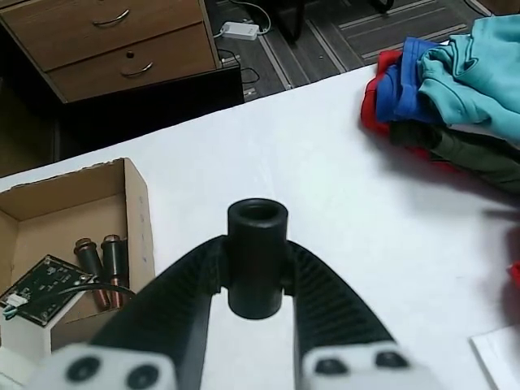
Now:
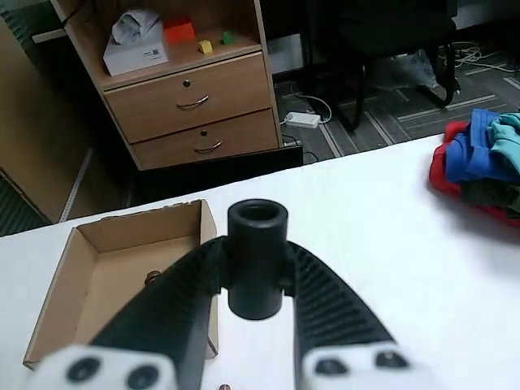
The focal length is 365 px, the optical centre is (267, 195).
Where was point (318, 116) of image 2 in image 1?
[257, 26]
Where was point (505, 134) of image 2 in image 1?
[433, 72]
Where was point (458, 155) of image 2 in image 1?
[388, 93]
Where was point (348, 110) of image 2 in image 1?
[288, 18]
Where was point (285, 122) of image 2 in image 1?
[221, 34]
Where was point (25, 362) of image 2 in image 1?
out of view
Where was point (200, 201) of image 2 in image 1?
[122, 160]
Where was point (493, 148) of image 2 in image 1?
[421, 88]
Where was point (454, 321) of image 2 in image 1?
[378, 262]
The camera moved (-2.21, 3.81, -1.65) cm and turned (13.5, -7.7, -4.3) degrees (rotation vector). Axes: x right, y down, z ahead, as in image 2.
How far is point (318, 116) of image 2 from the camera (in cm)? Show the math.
Same point in image 1: (257, 26)
Lens distortion: small
Corrected for the turn = (257, 26) rotated by (-13.5, 7.7, 4.3) degrees = (314, 123)
Shift in y = 123 − 116 = 7 px, too small to triangulate
Estimated depth ≈ 183.3 cm
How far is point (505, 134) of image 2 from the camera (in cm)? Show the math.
Same point in image 1: (433, 72)
Lens distortion: small
Corrected for the turn = (433, 72) rotated by (-13.5, 7.7, 4.3) degrees = (493, 172)
Shift in y = 172 − 134 = 38 px
Pixels from centre = 172 − 195 = -23 px
Depth = (focal length × move down − pixels from centre × move ahead) / shift = (365 × 3.81 − (-23) × (-1.65)) / 38 = (1390.65 − 37.95) / 38 = 1352.7 / 38 = 35.6 cm
